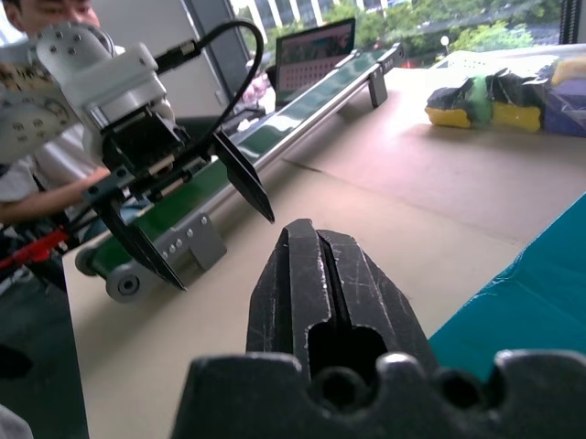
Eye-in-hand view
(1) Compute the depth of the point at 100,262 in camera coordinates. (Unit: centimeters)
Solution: 41.2 cm.
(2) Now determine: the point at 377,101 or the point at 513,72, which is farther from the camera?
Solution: The point at 377,101.
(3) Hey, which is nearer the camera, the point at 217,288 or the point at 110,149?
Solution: The point at 110,149.
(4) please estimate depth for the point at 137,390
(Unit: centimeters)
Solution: 32.5 cm.
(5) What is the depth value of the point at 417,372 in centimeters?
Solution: 5.5 cm.
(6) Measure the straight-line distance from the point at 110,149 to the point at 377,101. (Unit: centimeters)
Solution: 54.0 cm.
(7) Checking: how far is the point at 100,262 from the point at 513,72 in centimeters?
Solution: 54.4 cm.
